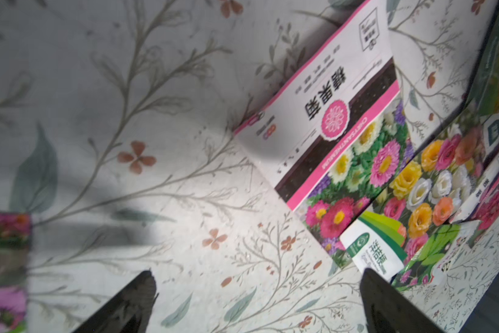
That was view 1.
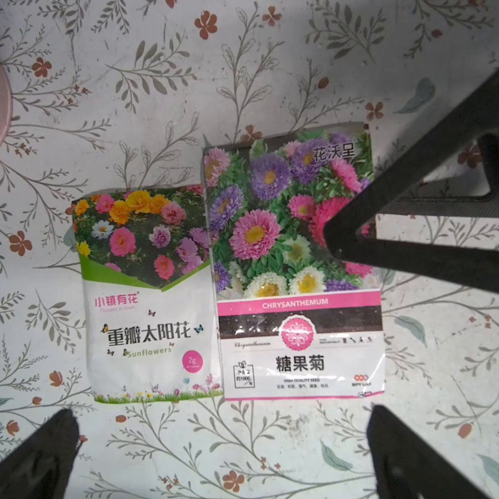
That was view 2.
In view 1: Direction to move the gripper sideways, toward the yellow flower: right.
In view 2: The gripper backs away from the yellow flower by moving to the right.
